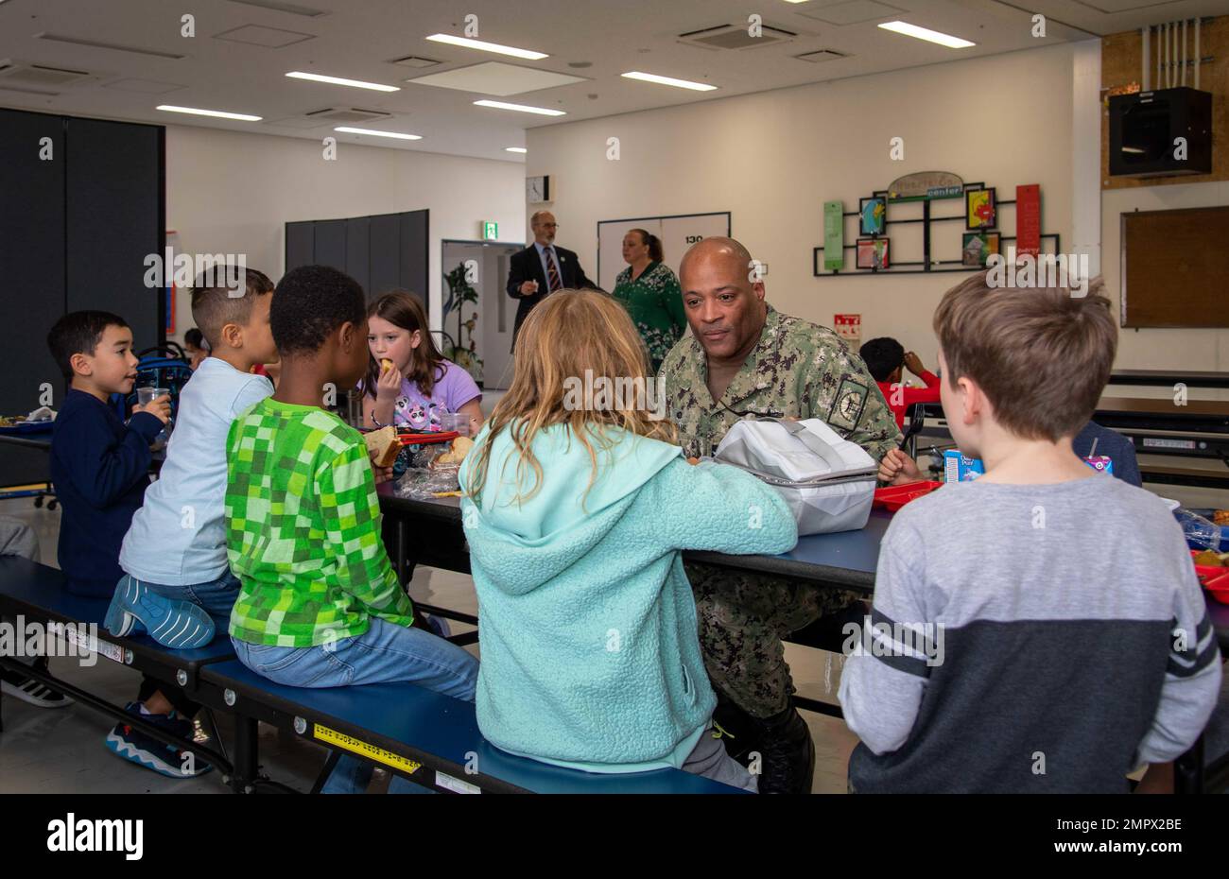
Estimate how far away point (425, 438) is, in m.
3.006
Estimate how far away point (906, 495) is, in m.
2.246
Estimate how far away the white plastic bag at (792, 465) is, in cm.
199.7
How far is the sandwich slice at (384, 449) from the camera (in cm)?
269.5
